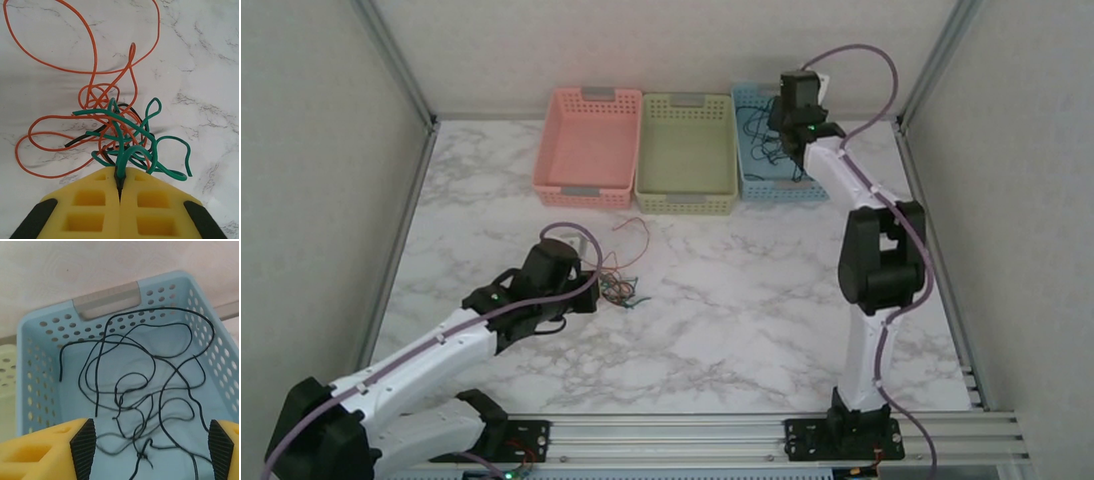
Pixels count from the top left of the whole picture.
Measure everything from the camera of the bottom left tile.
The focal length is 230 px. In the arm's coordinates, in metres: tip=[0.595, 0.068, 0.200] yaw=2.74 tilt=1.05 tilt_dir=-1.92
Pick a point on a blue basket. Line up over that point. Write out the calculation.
Blue basket: at (36, 370)
Spot straight below the gripper: (167, 470)
Offset right in the image ≈ -0.135 m
Offset up in the image ≈ 0.088 m
Image right, in the arm's axes = (cos(yaw), sin(yaw)) = (cos(2.74), sin(2.74)) = (-0.920, 0.391)
Image up, in the arm's axes = (-sin(yaw), cos(yaw)) = (-0.391, -0.920)
Move = offset right × image right + offset up × image up = -0.135 × (-0.920, 0.391) + 0.088 × (-0.391, -0.920) = (0.090, -0.134) m
Goal = tip + move = (0.595, 0.068) + (0.090, -0.134) = (0.685, -0.066) m
Length of the move = √(0.090² + (-0.134)²) = 0.161 m
Lined up to begin with (within 0.02 m)? 0.161 ≥ 0.02, so no
